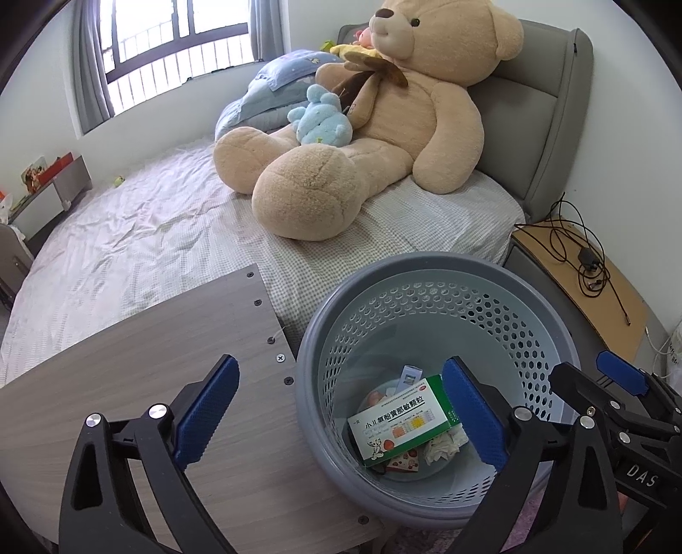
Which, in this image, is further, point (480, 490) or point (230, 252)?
point (230, 252)

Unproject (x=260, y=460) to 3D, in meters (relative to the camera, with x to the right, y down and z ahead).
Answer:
(-0.063, 0.137, 0.164)

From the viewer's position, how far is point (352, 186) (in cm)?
38.8

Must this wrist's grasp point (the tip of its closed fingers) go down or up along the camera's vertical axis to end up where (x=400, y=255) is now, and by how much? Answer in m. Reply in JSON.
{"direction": "up", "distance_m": 0.067}

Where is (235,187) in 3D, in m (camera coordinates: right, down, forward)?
(-0.274, -0.254, 0.603)

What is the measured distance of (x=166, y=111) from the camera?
3.399ft

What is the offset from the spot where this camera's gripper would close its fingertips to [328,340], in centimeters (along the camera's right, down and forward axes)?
(-1.2, 1.4, 10.1)

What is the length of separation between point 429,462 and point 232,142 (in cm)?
75.8

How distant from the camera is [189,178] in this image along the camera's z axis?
80.1 cm

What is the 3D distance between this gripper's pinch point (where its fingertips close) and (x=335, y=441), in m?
0.075

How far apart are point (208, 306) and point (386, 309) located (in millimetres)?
207

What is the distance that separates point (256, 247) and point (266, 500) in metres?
0.445

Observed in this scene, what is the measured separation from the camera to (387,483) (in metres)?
0.304

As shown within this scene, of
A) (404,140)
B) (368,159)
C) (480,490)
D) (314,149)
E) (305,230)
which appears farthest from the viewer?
(404,140)

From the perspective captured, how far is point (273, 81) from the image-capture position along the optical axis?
28.87 inches

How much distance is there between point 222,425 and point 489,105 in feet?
3.072

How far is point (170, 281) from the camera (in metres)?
0.439

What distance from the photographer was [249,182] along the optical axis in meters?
0.589

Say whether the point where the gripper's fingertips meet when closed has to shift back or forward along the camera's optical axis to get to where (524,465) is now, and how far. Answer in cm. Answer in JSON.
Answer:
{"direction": "back", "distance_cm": 8.8}

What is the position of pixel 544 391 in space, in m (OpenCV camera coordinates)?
(0.212, 0.111, 0.195)

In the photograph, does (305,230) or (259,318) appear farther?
(305,230)

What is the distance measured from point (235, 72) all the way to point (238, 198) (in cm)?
120.3

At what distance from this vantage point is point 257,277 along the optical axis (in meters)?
0.296

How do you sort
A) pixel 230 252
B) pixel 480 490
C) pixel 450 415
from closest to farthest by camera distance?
pixel 480 490
pixel 450 415
pixel 230 252

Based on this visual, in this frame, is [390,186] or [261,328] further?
[390,186]

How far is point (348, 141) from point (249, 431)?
0.668m

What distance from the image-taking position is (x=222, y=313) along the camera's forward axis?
0.262 meters
